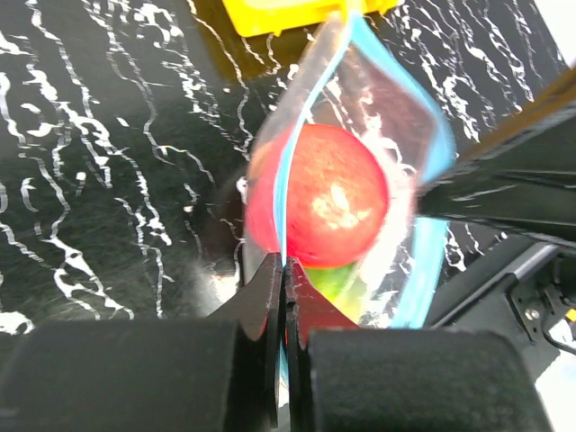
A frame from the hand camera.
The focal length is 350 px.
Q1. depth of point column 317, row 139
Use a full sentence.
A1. The camera is separated from point column 317, row 139 by 164 mm.

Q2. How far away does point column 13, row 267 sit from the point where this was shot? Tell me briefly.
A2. The camera depth at point column 13, row 267 is 263 mm.

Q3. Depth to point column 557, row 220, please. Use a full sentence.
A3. The camera is separated from point column 557, row 220 by 131 mm.

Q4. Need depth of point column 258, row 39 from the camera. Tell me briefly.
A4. The depth of point column 258, row 39 is 368 mm.

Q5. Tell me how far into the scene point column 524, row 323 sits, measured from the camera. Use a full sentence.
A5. From the lens, point column 524, row 323 is about 416 mm away.

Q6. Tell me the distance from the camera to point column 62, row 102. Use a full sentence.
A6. From the look of it, point column 62, row 102 is 294 mm from the camera.

